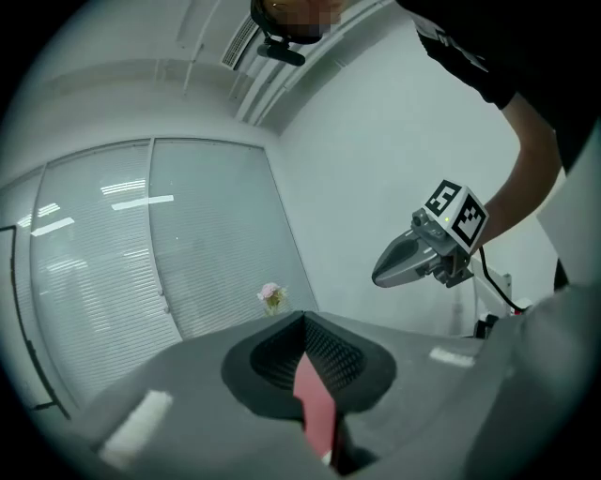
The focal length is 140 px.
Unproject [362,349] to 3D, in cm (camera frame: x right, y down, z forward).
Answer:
(2.8, 5.1, 5.2)

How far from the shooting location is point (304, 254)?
3.852 ft

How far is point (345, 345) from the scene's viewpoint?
0.202 feet

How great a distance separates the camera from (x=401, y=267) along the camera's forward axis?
0.551 ft

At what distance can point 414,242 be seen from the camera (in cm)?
17.1

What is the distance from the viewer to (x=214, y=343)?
5.4 cm

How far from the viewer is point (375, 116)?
2.251 feet

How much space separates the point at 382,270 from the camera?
189 millimetres

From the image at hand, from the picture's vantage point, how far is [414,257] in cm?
15.8

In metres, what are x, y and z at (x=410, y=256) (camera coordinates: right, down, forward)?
(0.149, 0.023, 0.164)

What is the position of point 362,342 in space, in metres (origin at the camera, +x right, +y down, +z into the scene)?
(0.030, 0.051, 0.057)

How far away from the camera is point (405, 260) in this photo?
0.554 ft
